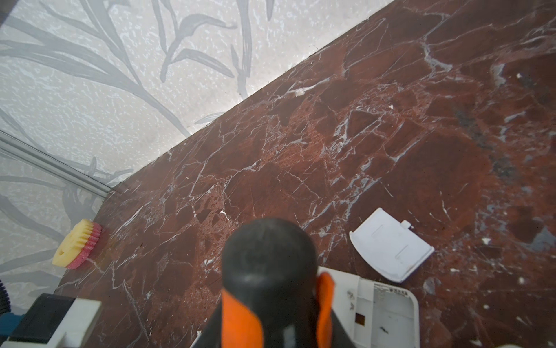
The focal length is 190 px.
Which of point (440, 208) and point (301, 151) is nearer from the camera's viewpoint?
point (440, 208)

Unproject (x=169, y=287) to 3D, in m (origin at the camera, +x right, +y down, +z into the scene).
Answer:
(-0.141, 0.146, 0.272)

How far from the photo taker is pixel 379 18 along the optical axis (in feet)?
1.159

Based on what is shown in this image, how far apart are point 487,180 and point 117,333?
1.505ft

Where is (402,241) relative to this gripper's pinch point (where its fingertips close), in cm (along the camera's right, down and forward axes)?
(11.0, 0.1, 6.6)

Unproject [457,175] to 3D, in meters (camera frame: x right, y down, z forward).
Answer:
(0.160, 0.000, 0.167)

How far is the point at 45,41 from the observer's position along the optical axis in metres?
0.397

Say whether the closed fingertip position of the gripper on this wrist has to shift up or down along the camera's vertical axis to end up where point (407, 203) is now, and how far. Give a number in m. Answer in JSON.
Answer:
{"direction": "up", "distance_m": 0.027}

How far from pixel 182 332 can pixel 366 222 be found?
0.232 meters

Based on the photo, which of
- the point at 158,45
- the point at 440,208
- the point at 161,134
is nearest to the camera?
the point at 440,208

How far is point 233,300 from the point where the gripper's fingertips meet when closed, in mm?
39

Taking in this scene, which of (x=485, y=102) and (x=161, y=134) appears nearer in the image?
(x=485, y=102)

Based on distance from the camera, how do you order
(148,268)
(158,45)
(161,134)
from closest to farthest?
(148,268), (158,45), (161,134)

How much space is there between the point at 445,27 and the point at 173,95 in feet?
1.746

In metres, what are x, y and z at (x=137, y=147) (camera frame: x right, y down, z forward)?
(-0.401, -0.078, 0.590)

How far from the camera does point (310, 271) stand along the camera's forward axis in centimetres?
6.2

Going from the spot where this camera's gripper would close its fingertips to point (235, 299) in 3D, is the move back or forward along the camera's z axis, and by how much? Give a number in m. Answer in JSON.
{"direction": "back", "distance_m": 0.036}

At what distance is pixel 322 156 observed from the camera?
0.255 metres

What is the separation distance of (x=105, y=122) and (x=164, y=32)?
295mm

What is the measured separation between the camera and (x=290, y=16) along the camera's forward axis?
0.403 meters

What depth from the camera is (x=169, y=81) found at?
0.473m

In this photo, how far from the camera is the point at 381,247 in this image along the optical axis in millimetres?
165

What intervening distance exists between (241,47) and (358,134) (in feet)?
1.108

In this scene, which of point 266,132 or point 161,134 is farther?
point 161,134

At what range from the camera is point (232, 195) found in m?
0.308

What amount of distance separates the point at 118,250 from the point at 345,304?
454 mm

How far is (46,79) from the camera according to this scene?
44.3cm
